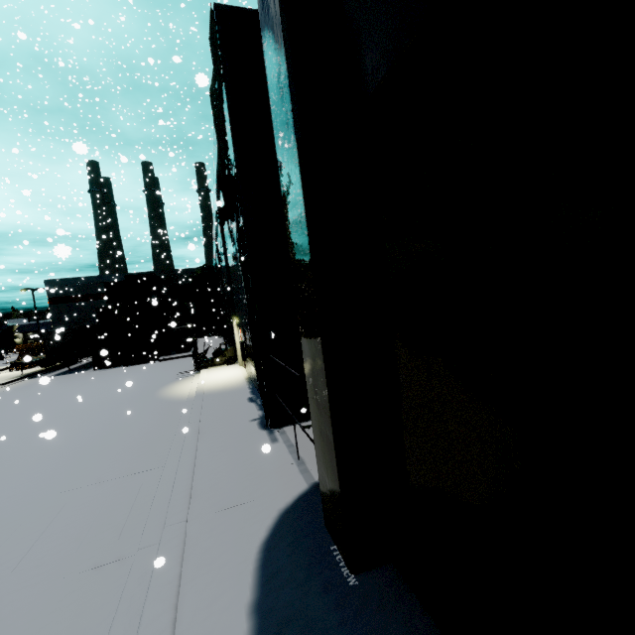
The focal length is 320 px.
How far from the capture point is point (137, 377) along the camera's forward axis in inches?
838

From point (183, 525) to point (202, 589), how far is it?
1.39 m

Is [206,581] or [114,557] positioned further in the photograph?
[114,557]

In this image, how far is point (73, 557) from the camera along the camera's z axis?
16.2ft

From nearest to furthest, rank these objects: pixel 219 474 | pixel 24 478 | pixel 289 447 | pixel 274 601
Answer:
1. pixel 274 601
2. pixel 219 474
3. pixel 289 447
4. pixel 24 478

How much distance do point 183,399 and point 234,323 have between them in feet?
19.5

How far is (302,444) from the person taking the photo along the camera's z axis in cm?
730

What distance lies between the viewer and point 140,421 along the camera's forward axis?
1150 centimetres

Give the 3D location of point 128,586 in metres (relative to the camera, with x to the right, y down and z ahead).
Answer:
(-2.46, 3.51, 4.13)

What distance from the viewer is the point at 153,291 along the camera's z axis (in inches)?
1863

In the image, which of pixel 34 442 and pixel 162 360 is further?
pixel 162 360

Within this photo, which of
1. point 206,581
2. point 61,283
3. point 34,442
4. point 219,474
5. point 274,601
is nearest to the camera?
point 274,601

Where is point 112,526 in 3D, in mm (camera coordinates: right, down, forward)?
(-3600, 3669, 5578)

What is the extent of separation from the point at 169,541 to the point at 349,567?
269 centimetres

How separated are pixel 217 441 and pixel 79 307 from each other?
47.8m

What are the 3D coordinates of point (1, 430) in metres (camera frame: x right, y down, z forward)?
(-12.60, 4.49, 12.66)

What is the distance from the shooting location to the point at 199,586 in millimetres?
3768

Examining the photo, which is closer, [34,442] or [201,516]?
[201,516]

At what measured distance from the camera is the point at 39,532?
5680 millimetres

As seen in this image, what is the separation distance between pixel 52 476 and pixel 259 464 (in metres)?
5.60

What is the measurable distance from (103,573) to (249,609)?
103 inches

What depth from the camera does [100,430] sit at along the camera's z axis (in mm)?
11070

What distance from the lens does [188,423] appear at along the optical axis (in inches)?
409
